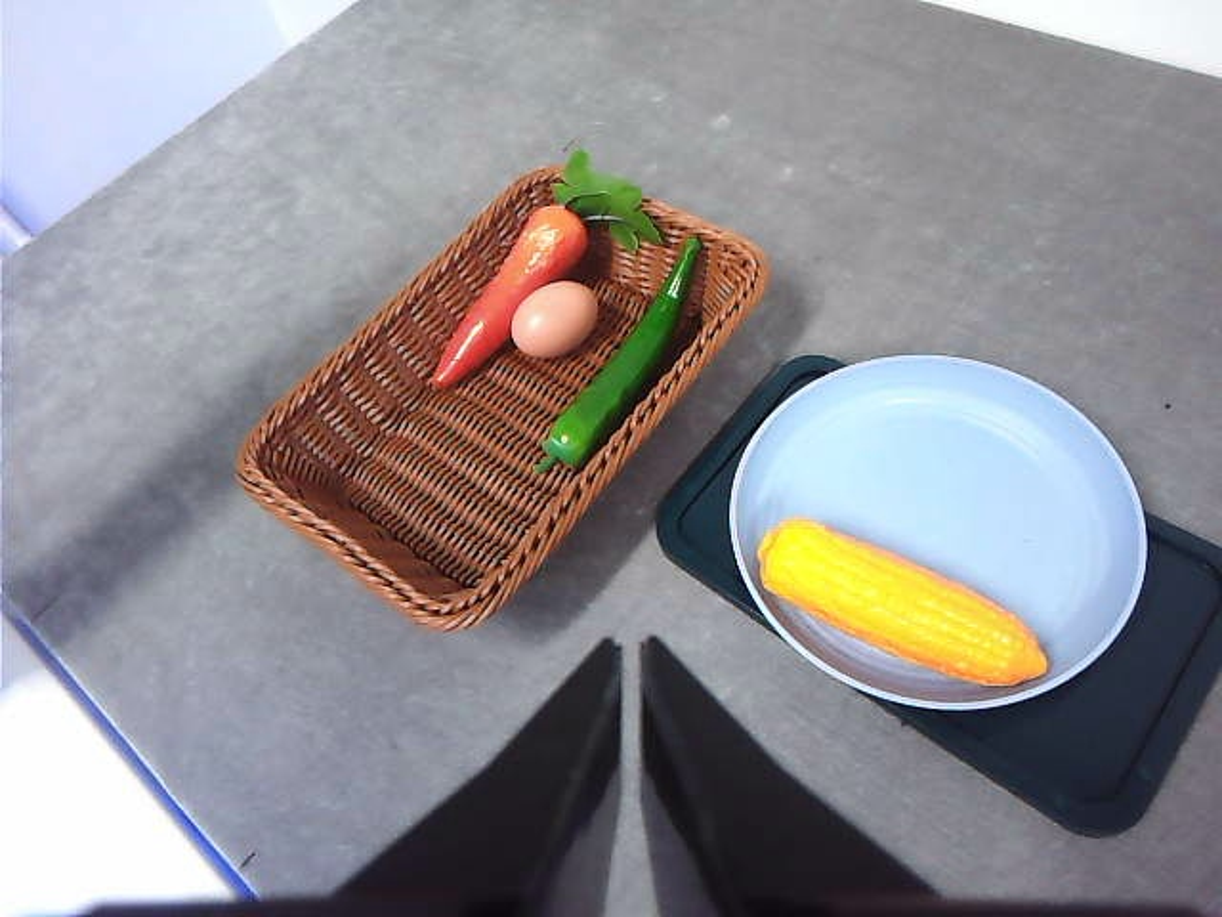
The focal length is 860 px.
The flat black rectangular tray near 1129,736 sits 15.5 inches from the camera.
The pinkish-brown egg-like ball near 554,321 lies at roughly 20.7 inches from the camera.
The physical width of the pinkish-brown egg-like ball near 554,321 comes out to 2.1 inches.
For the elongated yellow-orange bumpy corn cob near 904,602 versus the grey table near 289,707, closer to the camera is the elongated yellow-orange bumpy corn cob.
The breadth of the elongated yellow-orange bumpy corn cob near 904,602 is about 1.7 inches.
